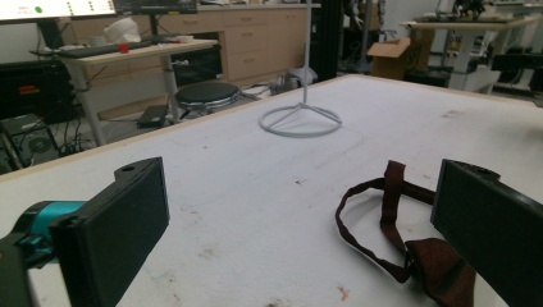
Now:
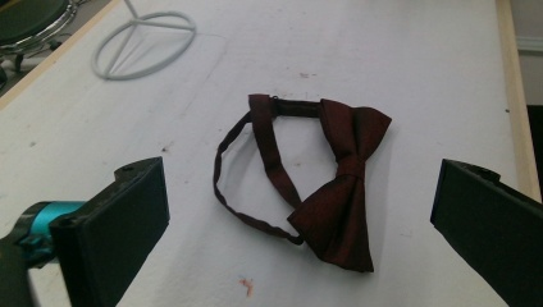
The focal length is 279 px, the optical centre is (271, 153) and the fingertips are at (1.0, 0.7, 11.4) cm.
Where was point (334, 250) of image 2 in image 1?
[441, 289]
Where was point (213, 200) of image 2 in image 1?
[329, 225]
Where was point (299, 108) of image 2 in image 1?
[419, 192]
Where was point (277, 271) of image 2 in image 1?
[373, 294]
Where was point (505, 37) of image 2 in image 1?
out of view
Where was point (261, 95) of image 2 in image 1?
[399, 163]
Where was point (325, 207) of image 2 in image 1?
[440, 250]
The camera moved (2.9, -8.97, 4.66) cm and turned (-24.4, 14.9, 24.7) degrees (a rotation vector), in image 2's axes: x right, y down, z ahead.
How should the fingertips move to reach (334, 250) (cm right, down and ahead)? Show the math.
Same point in image 1: (441, 289)
Lens distortion: small
With the camera's turn undone = (441, 289) rotated by (24.4, -14.9, -24.7) degrees = (358, 102)
Shift in y = 102 − 250 = -148 px
Pixels from centre = 102 − 153 = -51 px
Depth = (focal length × move down − pixels from centre × move ahead) ÷ shift = (279 × (-8.97) − (-51) × 4.66) ÷ (-148) = (-2502.63 − (-237.66)) ÷ (-148) = -2264.97 ÷ (-148) = 15.3 cm
Right of the camera = (x − centre x) × depth ÷ focal length = (334 − 271) × 15.3 ÷ 279 = 3.5 cm
Down from the camera = (y − centre y) × depth ÷ focal length = (250 − 153) × 15.3 ÷ 279 = 5.3 cm
From the fingertips = (right, down, depth) − fingertips = (3.5, 5.3, 15.3) − (1.0, 0.7, 11.4) = (2.5, 4.6, 3.9) cm
Between the fingers? no
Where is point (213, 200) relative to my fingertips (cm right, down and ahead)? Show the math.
Same point in image 1: (329, 225)
Lens distortion: small
With the camera's turn undone = (329, 225) rotated by (24.4, -14.9, -24.7) degrees = (255, 92)
Shift in y = 92 − 200 = -108 px
Pixels from centre = 92 − 153 = -61 px
Depth = (focal length × move down − pixels from centre × move ahead) ÷ shift = (279 × (-8.97) − (-61) × 4.66) ÷ (-108) = (-2502.63 − (-284.26)) ÷ (-108) = -2218.37 ÷ (-108) = 20.5 cm
Right of the camera = (x − centre x) × depth ÷ focal length = (213 − 271) × 20.5 ÷ 279 = -4.3 cm
Down from the camera = (y − centre y) × depth ÷ focal length = (200 − 153) × 20.5 ÷ 279 = 3.5 cm
From the fingertips = (right, down, depth) − fingertips = (-4.3, 3.5, 20.5) − (1.0, 0.7, 11.4) = (-5.3, 2.8, 9.1) cm
Between the fingers? no
